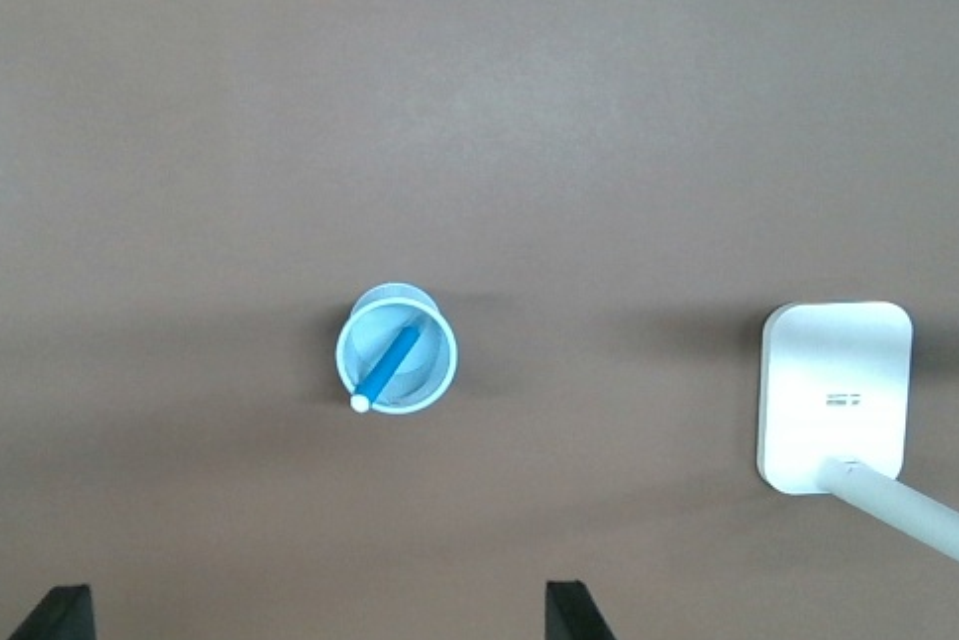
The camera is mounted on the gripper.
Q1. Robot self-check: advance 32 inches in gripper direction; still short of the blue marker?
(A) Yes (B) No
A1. (B) No

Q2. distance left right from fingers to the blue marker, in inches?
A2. right 0.5 inches

